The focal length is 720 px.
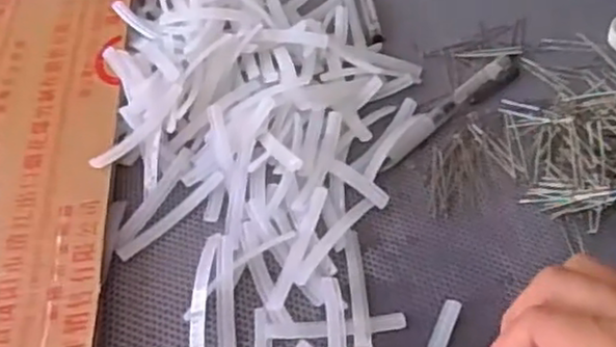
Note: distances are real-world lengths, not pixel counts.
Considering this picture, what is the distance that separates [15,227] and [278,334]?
14.6 cm

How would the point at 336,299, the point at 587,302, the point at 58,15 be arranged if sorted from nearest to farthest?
the point at 587,302 → the point at 336,299 → the point at 58,15

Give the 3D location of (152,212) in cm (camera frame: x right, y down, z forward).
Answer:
(-8.1, 1.9, 40.0)

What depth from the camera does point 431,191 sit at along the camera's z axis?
400mm

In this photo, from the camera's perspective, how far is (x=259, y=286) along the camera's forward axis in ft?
1.21

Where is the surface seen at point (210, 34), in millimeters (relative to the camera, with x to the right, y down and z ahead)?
(-61, -89, 463)

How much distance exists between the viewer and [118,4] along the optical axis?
0.48m

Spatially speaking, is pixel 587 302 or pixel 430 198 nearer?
pixel 587 302

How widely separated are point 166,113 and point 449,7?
0.22 m

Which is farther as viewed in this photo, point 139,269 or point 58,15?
point 58,15

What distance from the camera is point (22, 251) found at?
0.38m

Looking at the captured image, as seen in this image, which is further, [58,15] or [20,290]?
[58,15]

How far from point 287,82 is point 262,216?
0.286 feet

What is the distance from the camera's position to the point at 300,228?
1.256 feet

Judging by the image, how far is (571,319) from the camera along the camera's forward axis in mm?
264

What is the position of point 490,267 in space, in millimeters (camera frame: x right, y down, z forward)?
(95, 48, 374)

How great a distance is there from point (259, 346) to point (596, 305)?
0.16 metres

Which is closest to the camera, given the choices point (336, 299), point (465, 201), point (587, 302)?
point (587, 302)

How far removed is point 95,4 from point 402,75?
21.6cm

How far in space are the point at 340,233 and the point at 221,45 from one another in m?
0.15

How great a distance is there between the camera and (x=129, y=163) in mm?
423

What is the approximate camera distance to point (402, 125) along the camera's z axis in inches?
16.61

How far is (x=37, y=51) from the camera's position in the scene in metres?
0.47
